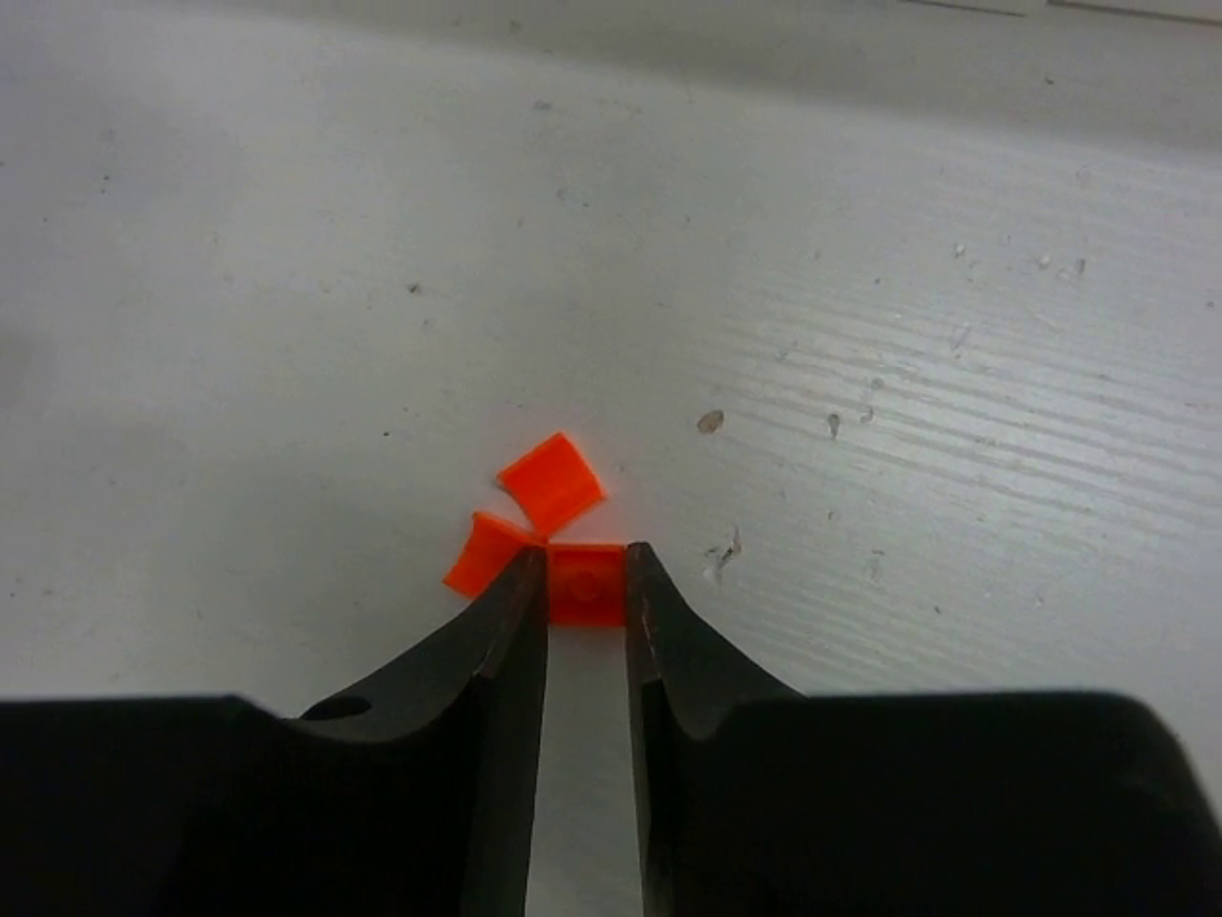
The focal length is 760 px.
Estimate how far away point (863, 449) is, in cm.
15.0
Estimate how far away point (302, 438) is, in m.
0.164
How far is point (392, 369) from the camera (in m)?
0.163
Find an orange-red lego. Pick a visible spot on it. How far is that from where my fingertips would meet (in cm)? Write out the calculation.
Where the fingertips would meet: at (588, 561), depth ≈ 14.9 cm
Orange-red lego: at (554, 486), depth ≈ 15.1 cm
Forward = object depth − fingertip depth = 15.1 − 14.9 = 0.2 cm
Right of the fingertips ≈ -0.7 cm
Down from the fingertips ≈ -1.5 cm
Straight-line distance = √(forward² + right² + down²) = √(0.2² + (-0.7)² + (-1.5)²) = 1.7 cm
